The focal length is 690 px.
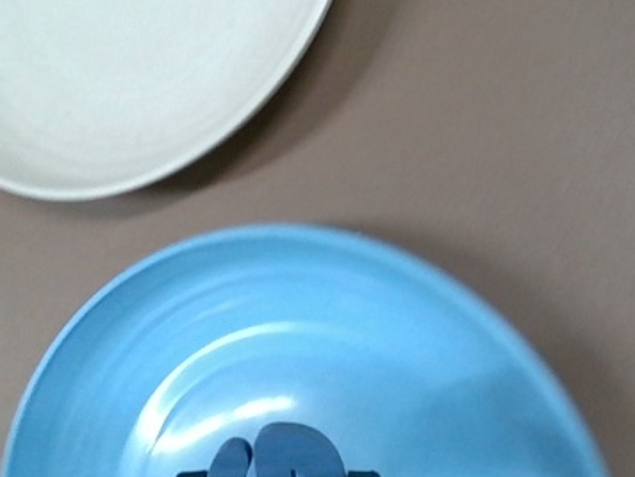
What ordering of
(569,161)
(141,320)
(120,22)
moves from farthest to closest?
1. (120,22)
2. (141,320)
3. (569,161)

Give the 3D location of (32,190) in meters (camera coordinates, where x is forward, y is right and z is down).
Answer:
(0.248, -0.102, -0.017)

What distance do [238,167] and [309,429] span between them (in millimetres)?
115

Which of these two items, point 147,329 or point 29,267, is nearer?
point 147,329

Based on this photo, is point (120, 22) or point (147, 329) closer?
point (147, 329)

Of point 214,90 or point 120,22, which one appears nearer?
point 214,90

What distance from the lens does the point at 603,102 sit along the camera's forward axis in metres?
0.203

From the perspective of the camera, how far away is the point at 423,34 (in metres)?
0.223

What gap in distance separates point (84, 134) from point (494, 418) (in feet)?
0.585

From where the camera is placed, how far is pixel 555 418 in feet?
0.594

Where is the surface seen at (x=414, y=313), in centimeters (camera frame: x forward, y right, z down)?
(20.2, 2.9, 2.2)

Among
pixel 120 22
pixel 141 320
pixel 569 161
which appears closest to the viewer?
pixel 569 161

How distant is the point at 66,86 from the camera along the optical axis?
268 mm

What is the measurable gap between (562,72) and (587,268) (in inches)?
2.34

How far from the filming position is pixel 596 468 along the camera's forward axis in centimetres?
17.5

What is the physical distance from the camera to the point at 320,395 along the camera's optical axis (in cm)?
21.8

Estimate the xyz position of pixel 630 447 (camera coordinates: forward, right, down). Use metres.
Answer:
(0.192, 0.089, 0.059)

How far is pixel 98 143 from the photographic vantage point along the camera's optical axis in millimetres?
258

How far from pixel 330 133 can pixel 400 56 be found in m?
0.033

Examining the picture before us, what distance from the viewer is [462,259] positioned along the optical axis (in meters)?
0.213

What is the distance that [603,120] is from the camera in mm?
202

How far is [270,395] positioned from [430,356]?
0.183 feet
